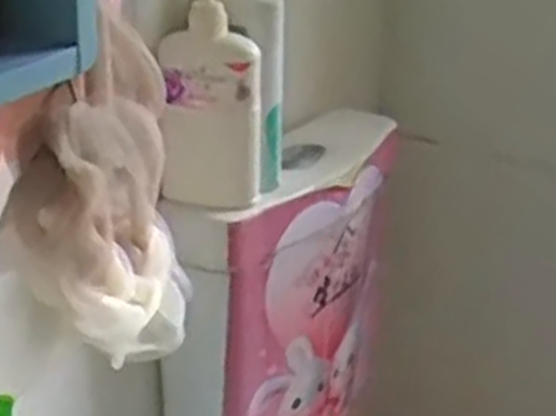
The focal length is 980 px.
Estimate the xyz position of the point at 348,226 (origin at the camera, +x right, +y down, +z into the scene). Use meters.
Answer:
(0.076, 0.020, 1.070)

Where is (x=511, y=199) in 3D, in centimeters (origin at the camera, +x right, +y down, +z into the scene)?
(33.3, -1.3, 142.7)

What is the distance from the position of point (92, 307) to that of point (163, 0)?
1.259ft

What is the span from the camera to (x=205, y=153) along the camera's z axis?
3.039 ft

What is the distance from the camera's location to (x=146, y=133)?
26.48 inches

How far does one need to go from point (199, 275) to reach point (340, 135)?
26.2cm

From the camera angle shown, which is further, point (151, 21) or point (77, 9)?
point (151, 21)

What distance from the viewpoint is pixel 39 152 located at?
62.4 centimetres

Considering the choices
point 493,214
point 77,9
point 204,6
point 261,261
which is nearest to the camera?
point 77,9

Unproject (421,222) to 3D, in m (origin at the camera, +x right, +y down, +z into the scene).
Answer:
(0.210, 0.022, 1.465)

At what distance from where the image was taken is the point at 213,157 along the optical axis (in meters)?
0.929

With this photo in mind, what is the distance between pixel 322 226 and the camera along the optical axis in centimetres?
103.0

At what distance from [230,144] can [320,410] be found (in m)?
0.388

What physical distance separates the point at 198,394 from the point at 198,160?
24.6 centimetres

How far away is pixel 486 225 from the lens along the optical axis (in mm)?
1444

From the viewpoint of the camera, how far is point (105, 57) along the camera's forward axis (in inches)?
24.78

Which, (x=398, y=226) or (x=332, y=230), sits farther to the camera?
(x=398, y=226)

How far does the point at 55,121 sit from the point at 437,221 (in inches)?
36.71

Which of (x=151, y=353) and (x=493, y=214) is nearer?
(x=151, y=353)

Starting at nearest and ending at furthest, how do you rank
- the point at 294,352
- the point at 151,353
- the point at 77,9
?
1. the point at 77,9
2. the point at 151,353
3. the point at 294,352

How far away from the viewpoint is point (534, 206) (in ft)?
4.637

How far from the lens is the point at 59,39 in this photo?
0.587 m

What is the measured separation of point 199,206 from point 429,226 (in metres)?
0.623
